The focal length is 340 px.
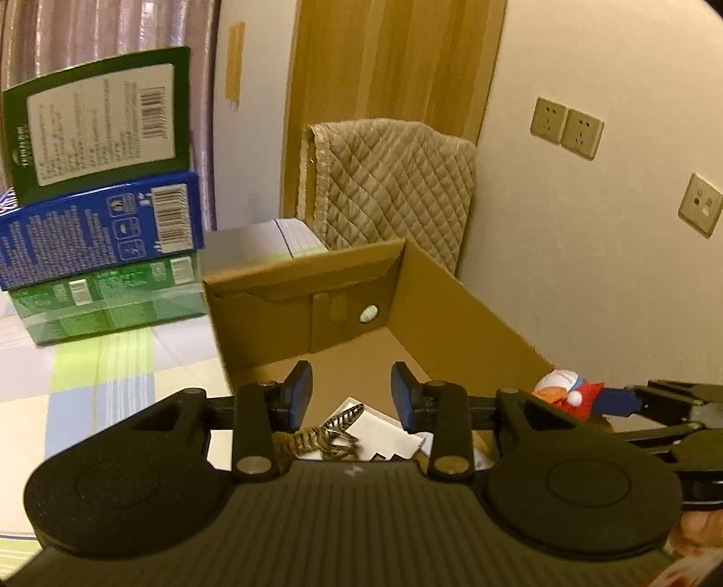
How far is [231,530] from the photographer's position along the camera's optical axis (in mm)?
41

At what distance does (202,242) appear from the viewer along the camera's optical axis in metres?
0.341

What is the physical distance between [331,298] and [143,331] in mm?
246

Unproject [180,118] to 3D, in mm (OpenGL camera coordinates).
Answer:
(-161, 156, -255)

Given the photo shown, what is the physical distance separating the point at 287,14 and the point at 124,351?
1.885 ft

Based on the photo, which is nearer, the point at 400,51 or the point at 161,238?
the point at 161,238

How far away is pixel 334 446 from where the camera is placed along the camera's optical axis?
0.910 feet

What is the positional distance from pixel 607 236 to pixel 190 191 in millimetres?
727

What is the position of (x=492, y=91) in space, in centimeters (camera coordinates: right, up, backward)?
(34.1, 48.2, -68.1)

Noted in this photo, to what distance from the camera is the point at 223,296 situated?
274mm

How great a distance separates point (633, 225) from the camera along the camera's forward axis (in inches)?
19.12

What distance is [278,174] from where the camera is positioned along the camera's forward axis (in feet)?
1.961

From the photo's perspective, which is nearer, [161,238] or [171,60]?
[171,60]

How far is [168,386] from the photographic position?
312 millimetres

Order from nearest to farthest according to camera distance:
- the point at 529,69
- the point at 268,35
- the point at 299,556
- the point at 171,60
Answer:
the point at 299,556 → the point at 171,60 → the point at 268,35 → the point at 529,69

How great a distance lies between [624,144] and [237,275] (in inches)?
27.75

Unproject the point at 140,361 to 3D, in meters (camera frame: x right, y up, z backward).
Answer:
(-0.248, -0.086, -0.328)

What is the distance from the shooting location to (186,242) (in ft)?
1.084

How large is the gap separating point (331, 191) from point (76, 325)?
452mm

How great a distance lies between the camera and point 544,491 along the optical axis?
0.047m

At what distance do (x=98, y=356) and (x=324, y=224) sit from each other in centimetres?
42.6

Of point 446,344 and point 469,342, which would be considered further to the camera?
point 446,344

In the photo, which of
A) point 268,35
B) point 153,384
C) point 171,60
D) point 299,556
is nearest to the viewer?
point 299,556
